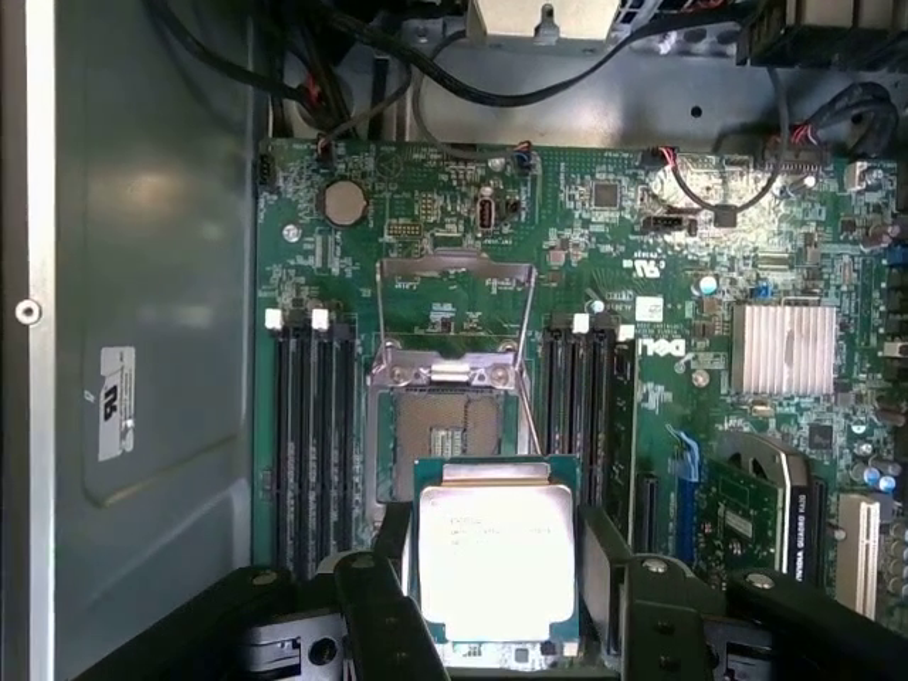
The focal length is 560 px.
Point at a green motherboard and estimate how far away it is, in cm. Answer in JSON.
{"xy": [653, 468], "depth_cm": 26.9}
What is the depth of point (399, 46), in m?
0.211
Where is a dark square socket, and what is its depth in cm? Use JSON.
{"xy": [447, 430], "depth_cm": 25.7}
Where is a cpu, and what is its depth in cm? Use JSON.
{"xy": [493, 561], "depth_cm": 13.5}
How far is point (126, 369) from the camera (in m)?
0.155
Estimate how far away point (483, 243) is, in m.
0.263
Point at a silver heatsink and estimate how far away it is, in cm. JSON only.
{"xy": [785, 346], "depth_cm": 25.8}
